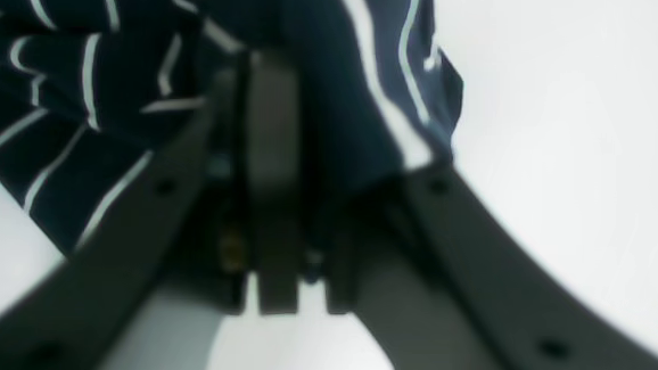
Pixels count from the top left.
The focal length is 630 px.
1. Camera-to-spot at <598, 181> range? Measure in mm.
294
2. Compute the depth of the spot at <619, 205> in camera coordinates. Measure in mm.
295
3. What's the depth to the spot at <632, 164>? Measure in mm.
298
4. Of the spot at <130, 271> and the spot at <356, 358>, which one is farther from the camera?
spot at <356, 358>
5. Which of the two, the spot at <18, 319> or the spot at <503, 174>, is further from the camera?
spot at <503, 174>
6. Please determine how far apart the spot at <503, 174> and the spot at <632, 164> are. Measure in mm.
65
